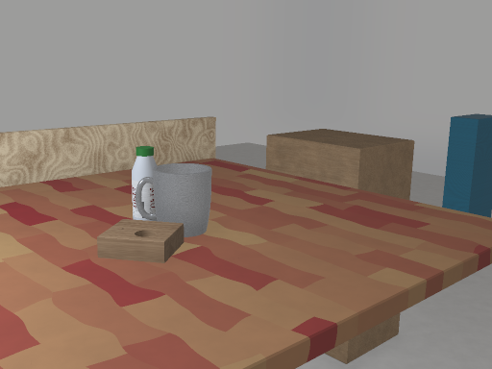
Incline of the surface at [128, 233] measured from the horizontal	0°
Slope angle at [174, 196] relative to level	88°
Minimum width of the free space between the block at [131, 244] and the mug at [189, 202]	1.7cm
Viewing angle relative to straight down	77°
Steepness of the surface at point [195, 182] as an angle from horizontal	90°
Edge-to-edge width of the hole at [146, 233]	3.3cm
